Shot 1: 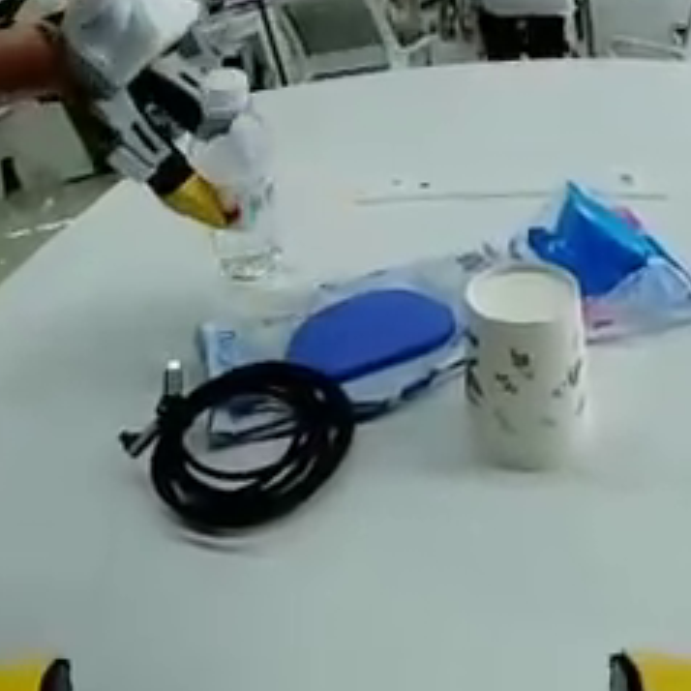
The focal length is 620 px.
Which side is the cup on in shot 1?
right
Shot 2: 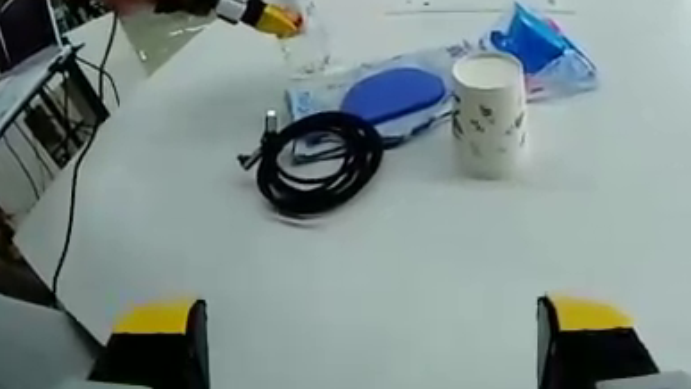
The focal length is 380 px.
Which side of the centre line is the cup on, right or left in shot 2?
right
